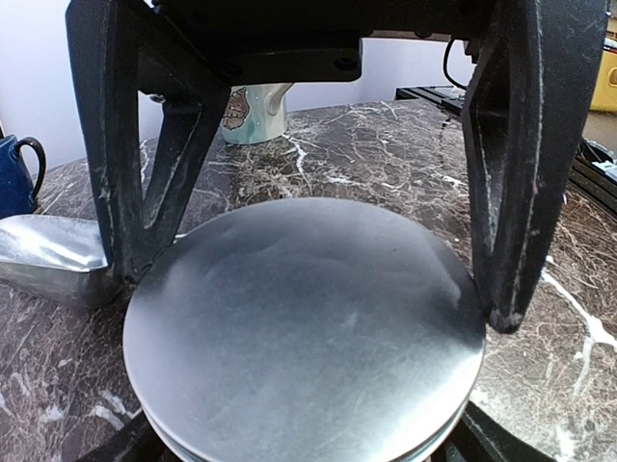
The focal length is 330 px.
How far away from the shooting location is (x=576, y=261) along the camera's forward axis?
15.6 cm

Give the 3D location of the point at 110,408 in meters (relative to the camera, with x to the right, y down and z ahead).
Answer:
(-0.082, 0.076, 0.112)

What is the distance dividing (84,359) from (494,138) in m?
0.192

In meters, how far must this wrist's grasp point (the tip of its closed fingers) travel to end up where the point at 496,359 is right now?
0.086

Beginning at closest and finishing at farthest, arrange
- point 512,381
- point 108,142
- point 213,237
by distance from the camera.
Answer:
point 108,142 < point 213,237 < point 512,381

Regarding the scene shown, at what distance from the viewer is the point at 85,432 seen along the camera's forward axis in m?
0.101

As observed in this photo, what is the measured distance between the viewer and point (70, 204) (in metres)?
0.274

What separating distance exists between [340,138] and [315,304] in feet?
0.928

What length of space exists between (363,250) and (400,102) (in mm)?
421

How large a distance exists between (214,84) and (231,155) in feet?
0.697

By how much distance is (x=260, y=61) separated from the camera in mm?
98

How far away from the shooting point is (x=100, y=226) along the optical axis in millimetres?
68

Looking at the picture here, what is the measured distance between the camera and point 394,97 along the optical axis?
0.526m

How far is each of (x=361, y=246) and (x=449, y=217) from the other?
0.496ft

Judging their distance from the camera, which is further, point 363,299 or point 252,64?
point 252,64

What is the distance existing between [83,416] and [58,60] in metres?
0.534

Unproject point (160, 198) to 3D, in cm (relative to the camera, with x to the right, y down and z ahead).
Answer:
(-3.9, -0.9, 8.7)

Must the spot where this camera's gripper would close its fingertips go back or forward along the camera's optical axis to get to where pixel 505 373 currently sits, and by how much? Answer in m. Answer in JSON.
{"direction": "forward", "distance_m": 0.020}

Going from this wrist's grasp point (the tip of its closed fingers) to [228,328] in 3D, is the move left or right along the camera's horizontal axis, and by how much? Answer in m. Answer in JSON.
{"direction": "left", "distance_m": 0.017}

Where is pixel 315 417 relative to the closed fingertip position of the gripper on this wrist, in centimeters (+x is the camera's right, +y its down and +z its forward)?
(0.0, -2.3, -4.2)

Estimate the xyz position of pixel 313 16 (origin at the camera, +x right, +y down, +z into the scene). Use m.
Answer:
(0.004, -0.063, 0.083)

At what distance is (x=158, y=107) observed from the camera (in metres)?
0.455

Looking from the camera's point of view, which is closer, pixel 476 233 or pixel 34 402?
pixel 476 233

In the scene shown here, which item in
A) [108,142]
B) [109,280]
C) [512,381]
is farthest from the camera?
[109,280]

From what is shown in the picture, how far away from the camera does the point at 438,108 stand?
40.8 centimetres

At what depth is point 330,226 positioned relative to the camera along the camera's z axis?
0.282 ft
